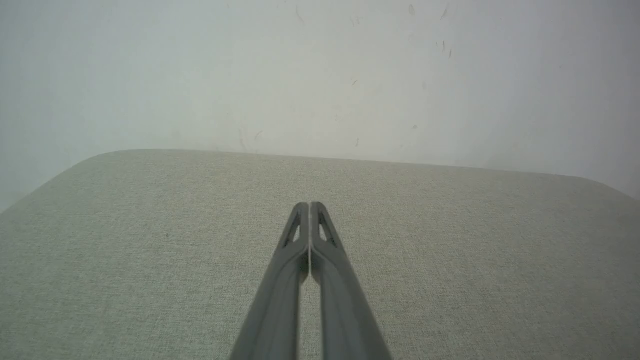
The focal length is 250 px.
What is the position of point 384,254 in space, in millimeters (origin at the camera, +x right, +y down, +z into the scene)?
(66, 63, 248)

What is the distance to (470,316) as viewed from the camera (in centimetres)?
20.3

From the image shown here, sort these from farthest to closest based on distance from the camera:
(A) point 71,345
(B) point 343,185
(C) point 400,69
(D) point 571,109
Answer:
(D) point 571,109, (C) point 400,69, (B) point 343,185, (A) point 71,345

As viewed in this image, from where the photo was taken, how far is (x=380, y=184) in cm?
37.3

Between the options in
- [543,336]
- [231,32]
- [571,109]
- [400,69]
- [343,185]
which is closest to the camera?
[543,336]

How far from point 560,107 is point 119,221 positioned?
85.9 centimetres

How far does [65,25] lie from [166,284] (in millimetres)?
565

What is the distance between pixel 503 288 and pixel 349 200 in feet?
0.60

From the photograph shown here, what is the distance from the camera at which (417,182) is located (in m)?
0.39

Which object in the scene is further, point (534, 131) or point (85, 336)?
point (534, 131)

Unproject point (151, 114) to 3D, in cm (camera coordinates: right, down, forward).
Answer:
(-36.6, -16.8, 52.6)

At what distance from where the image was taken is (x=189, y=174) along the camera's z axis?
362 mm

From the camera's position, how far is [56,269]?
213mm

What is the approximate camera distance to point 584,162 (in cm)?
62.3

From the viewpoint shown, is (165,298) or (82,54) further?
(82,54)

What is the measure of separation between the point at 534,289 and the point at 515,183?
0.26m

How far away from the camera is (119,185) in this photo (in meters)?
0.33

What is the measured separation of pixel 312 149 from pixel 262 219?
0.33 metres

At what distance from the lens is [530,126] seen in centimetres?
56.5

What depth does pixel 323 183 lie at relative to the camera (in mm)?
361

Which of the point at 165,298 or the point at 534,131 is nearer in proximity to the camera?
the point at 165,298

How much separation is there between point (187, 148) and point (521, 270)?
2.098 ft

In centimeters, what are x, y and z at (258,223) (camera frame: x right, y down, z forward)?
(-6.8, 3.5, 27.4)
